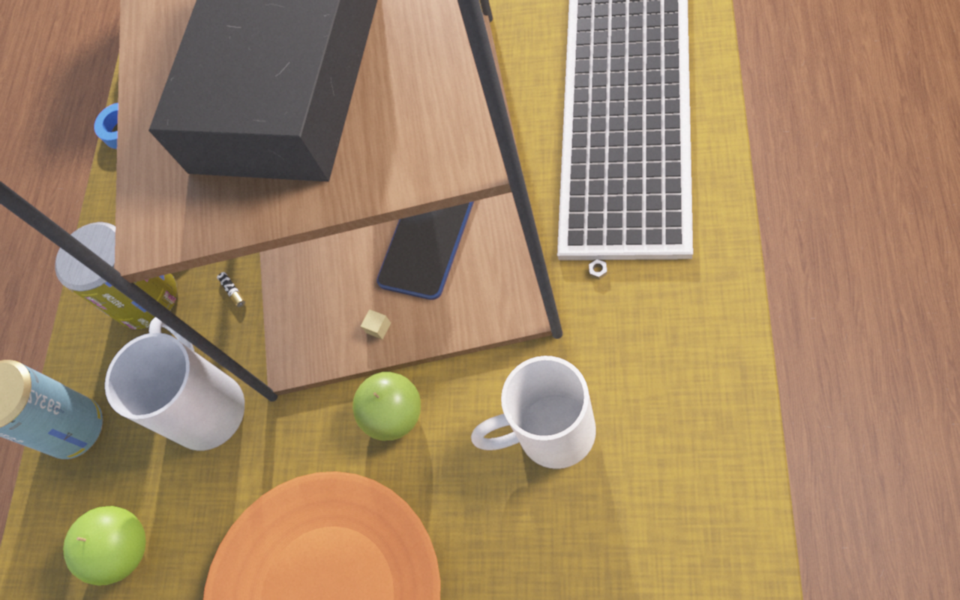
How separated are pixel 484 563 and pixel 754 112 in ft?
4.97

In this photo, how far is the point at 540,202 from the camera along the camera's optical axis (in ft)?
2.94

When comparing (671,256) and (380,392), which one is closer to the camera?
(380,392)

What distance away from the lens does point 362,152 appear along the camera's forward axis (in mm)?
611

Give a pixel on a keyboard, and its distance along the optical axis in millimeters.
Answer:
[626,132], 894 millimeters

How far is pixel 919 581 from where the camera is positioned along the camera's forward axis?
1.53 meters

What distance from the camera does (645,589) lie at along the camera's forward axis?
0.73 metres

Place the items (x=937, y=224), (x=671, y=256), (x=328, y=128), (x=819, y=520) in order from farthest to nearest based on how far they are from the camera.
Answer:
(x=937, y=224) → (x=819, y=520) → (x=671, y=256) → (x=328, y=128)

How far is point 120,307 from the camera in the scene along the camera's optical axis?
867 millimetres

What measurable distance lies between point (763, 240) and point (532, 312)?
3.800 ft

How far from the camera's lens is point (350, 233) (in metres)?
0.91

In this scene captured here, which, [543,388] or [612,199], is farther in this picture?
[612,199]

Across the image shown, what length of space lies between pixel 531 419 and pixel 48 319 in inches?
66.71

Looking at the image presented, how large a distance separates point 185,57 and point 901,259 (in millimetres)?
1589

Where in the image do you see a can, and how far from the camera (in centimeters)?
[46,413], 79.8 centimeters

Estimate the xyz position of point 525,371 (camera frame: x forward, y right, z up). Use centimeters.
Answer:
(72.8, 3.8, -6.1)

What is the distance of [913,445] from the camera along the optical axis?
5.323 ft

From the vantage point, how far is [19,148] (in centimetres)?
233.3

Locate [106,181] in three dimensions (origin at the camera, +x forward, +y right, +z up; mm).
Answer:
(1012, -439, 140)
